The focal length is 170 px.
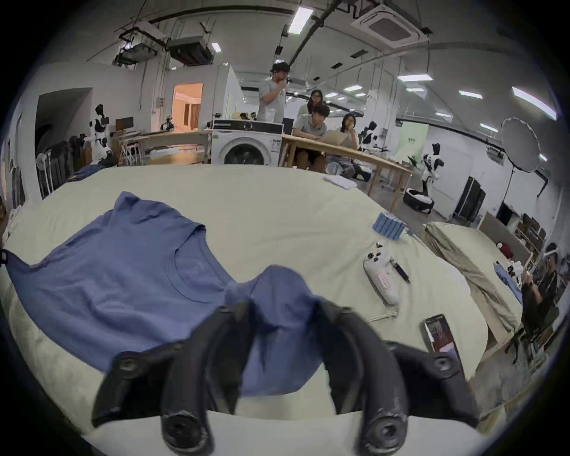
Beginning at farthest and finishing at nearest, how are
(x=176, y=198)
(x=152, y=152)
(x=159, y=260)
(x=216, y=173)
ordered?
(x=152, y=152) > (x=216, y=173) > (x=176, y=198) > (x=159, y=260)

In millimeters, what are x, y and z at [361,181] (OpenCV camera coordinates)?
(1985, -1203, 3975)

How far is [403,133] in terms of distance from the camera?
370.7 cm

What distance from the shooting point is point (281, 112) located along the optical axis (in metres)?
1.769

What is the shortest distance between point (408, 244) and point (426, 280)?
18.4cm

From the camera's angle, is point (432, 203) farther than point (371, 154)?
No

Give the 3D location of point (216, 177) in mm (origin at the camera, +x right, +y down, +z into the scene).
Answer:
(-294, -219, 672)

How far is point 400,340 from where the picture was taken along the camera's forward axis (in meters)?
0.188

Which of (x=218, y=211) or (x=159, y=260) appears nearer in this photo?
(x=159, y=260)

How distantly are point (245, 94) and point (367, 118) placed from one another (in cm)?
583.8

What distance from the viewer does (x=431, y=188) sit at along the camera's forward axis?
8.955ft

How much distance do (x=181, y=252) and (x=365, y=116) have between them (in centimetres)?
731.6

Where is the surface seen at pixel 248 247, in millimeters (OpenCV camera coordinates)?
(-74, 39, 330)

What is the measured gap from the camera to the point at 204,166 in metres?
0.826

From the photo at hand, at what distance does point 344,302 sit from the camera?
0.822 ft

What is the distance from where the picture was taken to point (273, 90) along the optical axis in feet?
5.065

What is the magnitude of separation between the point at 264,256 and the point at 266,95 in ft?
6.635

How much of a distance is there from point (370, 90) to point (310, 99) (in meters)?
5.065

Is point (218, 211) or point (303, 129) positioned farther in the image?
point (303, 129)

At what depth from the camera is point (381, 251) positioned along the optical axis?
0.319 meters

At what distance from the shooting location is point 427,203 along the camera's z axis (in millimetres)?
2675

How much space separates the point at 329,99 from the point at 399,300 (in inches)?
370.23

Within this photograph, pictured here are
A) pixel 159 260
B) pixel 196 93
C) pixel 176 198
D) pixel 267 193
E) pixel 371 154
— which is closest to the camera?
pixel 159 260
